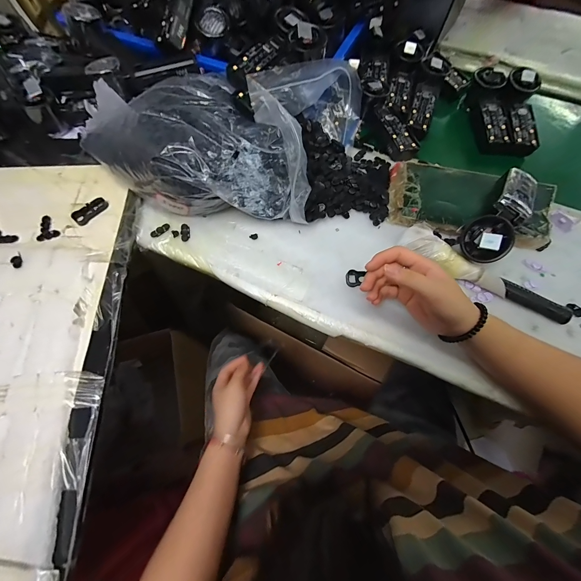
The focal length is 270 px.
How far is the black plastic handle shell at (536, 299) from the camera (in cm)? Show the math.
Edge pixels: (505, 289), (571, 319)
True size ≈ 9.3 cm
Size in the image = √((571 - 505)² + (319 - 289)²) = 72 px
Depth = focal length · true size / size in the image = 270 · 9.3 / 72 = 34.9 cm
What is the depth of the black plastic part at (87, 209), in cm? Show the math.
Edge pixels: (74, 221), (106, 201)
True size ≈ 5.6 cm
Size in the image = √((106 - 74)² + (221 - 201)²) = 38 px
Depth = focal length · true size / size in the image = 270 · 5.6 / 38 = 39.8 cm
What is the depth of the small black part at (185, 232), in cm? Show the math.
Edge pixels: (184, 223), (184, 242)
True size ≈ 2.7 cm
Size in the image = 242 - 223 = 19 px
Depth = focal length · true size / size in the image = 270 · 2.7 / 19 = 38.4 cm
